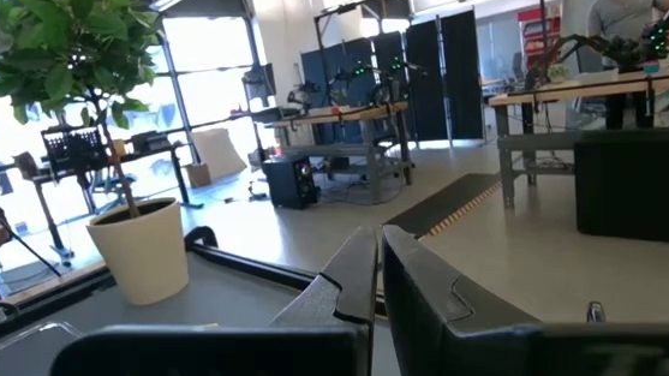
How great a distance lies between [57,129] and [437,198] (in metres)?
3.534

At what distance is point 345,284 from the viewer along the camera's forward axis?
72mm

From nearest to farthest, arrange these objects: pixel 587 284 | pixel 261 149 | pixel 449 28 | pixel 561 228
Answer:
pixel 587 284 < pixel 561 228 < pixel 449 28 < pixel 261 149

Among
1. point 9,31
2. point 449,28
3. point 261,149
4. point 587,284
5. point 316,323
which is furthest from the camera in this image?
point 261,149

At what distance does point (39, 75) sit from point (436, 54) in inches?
171.45

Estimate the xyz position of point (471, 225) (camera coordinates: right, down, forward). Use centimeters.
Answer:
(95.6, 25.8, 269.8)

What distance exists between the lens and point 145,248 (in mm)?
588

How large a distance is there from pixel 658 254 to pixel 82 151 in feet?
14.754

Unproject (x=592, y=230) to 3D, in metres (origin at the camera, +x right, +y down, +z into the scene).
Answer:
(1.461, 0.237, 2.151)

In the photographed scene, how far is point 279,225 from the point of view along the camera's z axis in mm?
3537

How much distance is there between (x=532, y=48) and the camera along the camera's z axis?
438.1cm

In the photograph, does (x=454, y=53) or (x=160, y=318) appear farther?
(x=454, y=53)

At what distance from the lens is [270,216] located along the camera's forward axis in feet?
12.579

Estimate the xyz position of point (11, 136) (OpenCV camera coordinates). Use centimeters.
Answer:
(-301.9, -48.5, 371.0)

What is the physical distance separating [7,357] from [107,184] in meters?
4.353

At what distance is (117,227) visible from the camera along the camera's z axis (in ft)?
1.861

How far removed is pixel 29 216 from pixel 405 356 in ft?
15.410

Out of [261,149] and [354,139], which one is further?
[261,149]

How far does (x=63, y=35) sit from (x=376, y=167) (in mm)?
3515

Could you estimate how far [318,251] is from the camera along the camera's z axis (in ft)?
9.142

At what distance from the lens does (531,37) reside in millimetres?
4367

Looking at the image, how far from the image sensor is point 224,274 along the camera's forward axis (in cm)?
66.3

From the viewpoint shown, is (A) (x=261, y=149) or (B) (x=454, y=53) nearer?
(B) (x=454, y=53)
